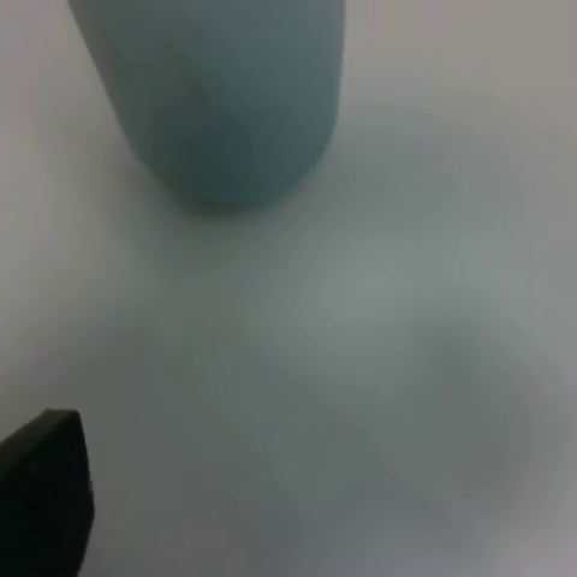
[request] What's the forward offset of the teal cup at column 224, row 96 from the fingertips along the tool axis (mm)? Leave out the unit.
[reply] 81
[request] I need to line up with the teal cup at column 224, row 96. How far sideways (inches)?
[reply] left by 1.2
